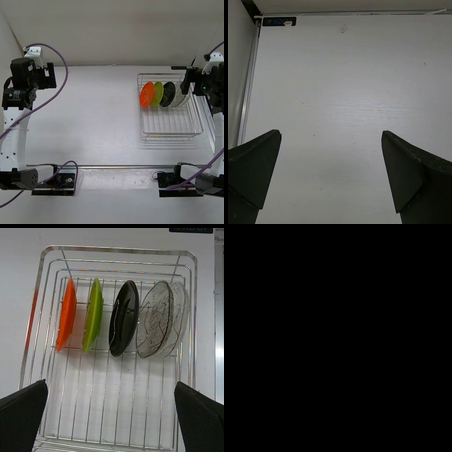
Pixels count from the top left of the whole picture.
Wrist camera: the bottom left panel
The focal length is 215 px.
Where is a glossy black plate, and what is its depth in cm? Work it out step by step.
Position in the image: (123, 319)
Opposite edges: (116, 356), (132, 280)
Span in the image = √((132 - 116)² + (356 - 280)²) = 78 px
Actual span ≈ 14.4 cm
Depth = focal length · actual span / span in the image = 215 · 14.4 / 78 = 39.7 cm
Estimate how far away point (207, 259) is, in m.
0.52
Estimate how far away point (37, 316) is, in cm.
51.8
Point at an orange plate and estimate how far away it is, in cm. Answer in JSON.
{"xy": [65, 315], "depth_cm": 37.7}
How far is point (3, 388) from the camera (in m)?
0.49
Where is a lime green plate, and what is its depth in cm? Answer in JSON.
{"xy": [92, 314], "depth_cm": 36.9}
